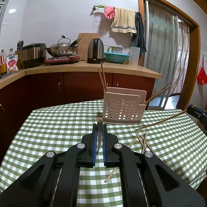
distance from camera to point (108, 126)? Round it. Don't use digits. forty-one centimetres
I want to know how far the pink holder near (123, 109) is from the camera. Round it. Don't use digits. thirty-nine centimetres
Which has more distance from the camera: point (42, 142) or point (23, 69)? point (23, 69)
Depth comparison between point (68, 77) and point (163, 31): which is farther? point (163, 31)
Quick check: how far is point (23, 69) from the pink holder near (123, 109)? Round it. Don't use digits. ninety centimetres
